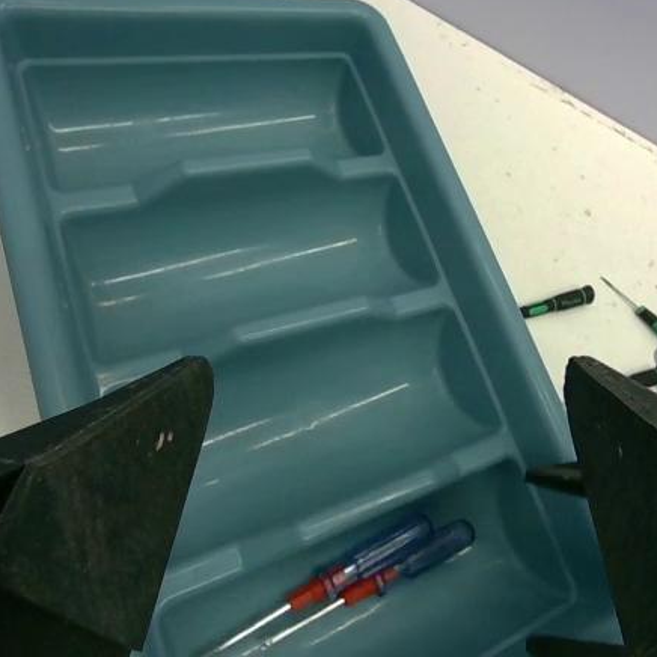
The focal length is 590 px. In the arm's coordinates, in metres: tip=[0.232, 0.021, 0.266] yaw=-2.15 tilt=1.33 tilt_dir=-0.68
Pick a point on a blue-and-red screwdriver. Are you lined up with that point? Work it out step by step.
Blue-and-red screwdriver: pixel (394, 544)
Spot straight below the gripper: (246, 490)
Offset right in the image ~ 0.097 m
Offset up in the image ~ -0.032 m
Image right, in the arm's axes = (cos(yaw), sin(yaw)) = (cos(-2.15), sin(-2.15)) = (-0.547, -0.837)
Image up, in the arm's axes = (-sin(yaw), cos(yaw)) = (0.837, -0.547)
Move = offset right * image right + offset up * image up = 0.097 * (-0.547, -0.837) + (-0.032) * (0.837, -0.547) = (-0.080, -0.064) m
Target = tip + move = (0.232, 0.021) + (-0.080, -0.064) = (0.152, -0.043) m
Length of the move = sqrt((-0.080)**2 + (-0.064)**2) = 0.102 m
Lined up (within 0.02 m)? 0.102 >= 0.02, so no
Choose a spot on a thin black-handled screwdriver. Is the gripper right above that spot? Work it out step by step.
Thin black-handled screwdriver: pixel (580, 296)
Spot straight below the gripper: (246, 490)
Offset right in the image ~ 0.288 m
Offset up in the image ~ 0.186 m
Image right, in the arm's axes = (cos(yaw), sin(yaw)) = (cos(-2.15), sin(-2.15)) = (-0.547, -0.837)
Image up, in the arm's axes = (-sin(yaw), cos(yaw)) = (0.837, -0.547)
Move = offset right * image right + offset up * image up = 0.288 * (-0.547, -0.837) + 0.186 * (0.837, -0.547) = (-0.002, -0.343) m
Target = tip + move = (0.232, 0.021) + (-0.002, -0.343) = (0.230, -0.322) m
Length of the move = sqrt((-0.002)**2 + (-0.343)**2) = 0.343 m
Lined up (within 0.02 m)? 0.343 >= 0.02, so no
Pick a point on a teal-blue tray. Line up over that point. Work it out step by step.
Teal-blue tray: pixel (226, 183)
Spot straight below the gripper: (246, 490)
Offset right in the image ~ -0.040 m
Offset up in the image ~ 0.193 m
Image right, in the arm's axes = (cos(yaw), sin(yaw)) = (cos(-2.15), sin(-2.15)) = (-0.547, -0.837)
Image up, in the arm's axes = (-sin(yaw), cos(yaw)) = (0.837, -0.547)
Move = offset right * image right + offset up * image up = -0.040 * (-0.547, -0.837) + 0.193 * (0.837, -0.547) = (0.183, -0.072) m
Target = tip + move = (0.232, 0.021) + (0.183, -0.072) = (0.415, -0.051) m
Length of the move = sqrt(0.183**2 + (-0.072)**2) = 0.197 m
Already lined up (within 0.02 m)? 0.197 >= 0.02, so no
